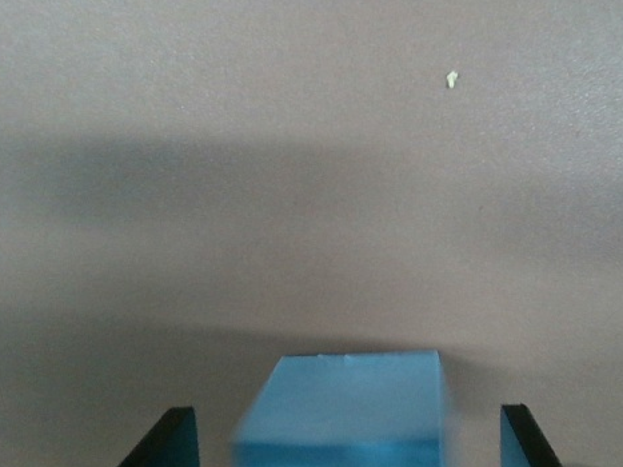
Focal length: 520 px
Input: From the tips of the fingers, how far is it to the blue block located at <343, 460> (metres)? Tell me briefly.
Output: The blue block located at <343, 460> lies roughly 0.026 meters from the fingertips.
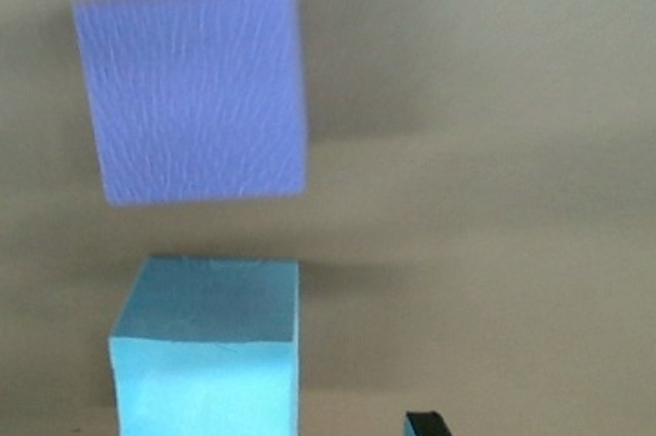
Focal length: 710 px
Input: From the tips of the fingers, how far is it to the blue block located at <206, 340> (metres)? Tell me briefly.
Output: The blue block located at <206, 340> lies roughly 0.064 meters from the fingertips.
